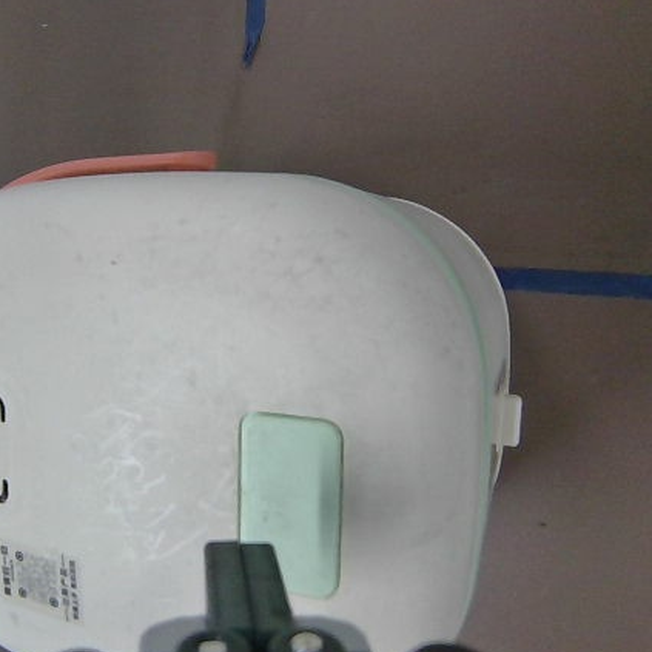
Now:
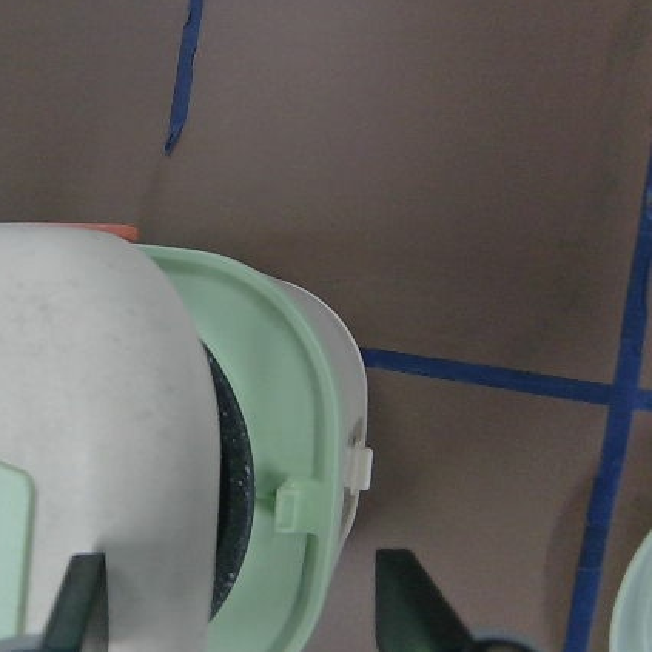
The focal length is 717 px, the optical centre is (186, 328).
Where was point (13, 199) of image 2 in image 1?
[84, 142]
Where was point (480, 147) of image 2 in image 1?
[637, 0]
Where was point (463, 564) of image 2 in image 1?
[640, 513]
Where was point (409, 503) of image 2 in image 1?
[568, 445]
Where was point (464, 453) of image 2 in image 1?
[636, 384]
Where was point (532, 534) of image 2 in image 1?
out of view
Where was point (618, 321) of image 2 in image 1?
out of view
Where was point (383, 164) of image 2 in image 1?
[510, 40]
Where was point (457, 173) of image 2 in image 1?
[608, 38]
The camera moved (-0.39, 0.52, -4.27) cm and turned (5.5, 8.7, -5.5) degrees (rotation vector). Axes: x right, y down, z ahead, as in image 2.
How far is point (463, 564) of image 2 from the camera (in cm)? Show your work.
Same point in image 1: (640, 513)
Lens distortion: small
Corrected for the turn = (640, 513) rotated by (-5.5, -8.7, 5.5) degrees = (490, 607)
Parallax in y = 607 - 564 = 43 px
Pixels from centre = 607 - 328 = 279 px
Depth = (focal length × move down - pixels from centre × move ahead) / parallax = (717 × 0.52 - 279 × (-4.27)) / 43 = (372.84 - (-1191.33)) / 43 = 1564.17 / 43 = 36.4 cm
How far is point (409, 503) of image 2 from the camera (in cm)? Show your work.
Same point in image 1: (568, 445)
Lens distortion: small
Corrected for the turn = (568, 445) rotated by (-5.5, -8.7, 5.5) degrees = (429, 537)
Parallax in y = 537 - 503 = 34 px
Pixels from centre = 537 - 328 = 209 px
Depth = (focal length × move down - pixels from centre × move ahead) / parallax = (717 × 0.52 - 209 × (-4.27)) / 34 = (372.84 - (-892.43)) / 34 = 1265.27 / 34 = 37.2 cm
